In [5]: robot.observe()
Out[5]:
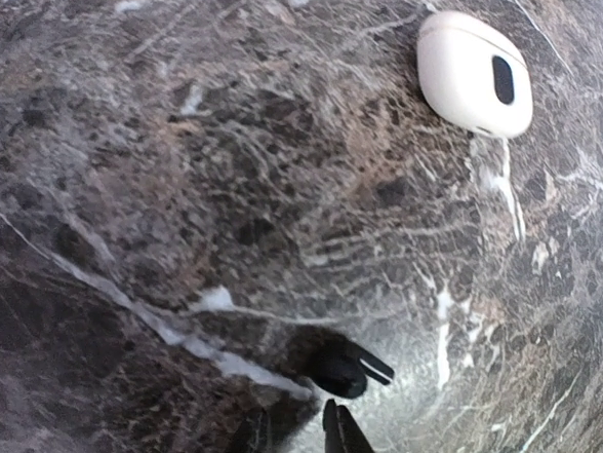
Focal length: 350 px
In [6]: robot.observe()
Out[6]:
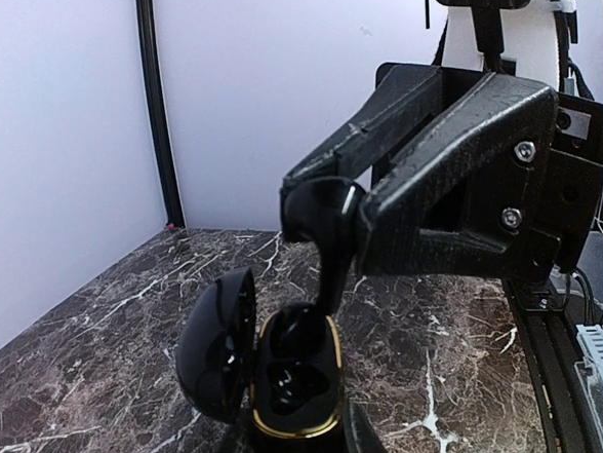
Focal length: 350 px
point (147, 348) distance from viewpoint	40.1 cm
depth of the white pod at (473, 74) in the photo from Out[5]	9.9 cm
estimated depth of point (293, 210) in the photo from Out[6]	7.2 cm
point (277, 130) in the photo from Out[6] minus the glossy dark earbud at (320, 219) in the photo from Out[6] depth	65.9 cm
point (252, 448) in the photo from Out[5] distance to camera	6.9 cm
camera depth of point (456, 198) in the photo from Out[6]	10.7 cm
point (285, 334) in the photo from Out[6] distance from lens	8.8 cm
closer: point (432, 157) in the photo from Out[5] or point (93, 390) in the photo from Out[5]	point (93, 390) in the photo from Out[5]
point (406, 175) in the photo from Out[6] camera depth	6.6 cm
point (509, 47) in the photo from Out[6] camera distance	10.6 cm
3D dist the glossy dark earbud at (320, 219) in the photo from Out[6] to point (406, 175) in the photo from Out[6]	1.9 cm
